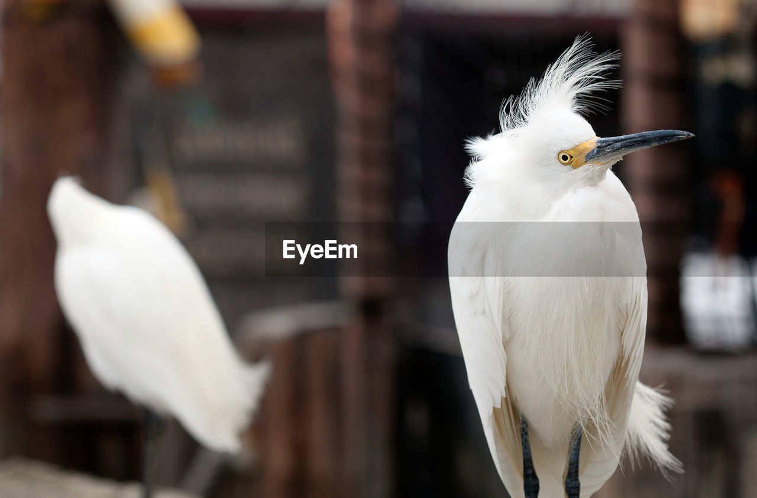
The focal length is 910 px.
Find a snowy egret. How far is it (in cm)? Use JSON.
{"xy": [150, 318], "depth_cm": 74.9}
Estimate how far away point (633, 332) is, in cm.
51.4
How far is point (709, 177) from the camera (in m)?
0.886
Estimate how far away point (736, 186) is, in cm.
86.7
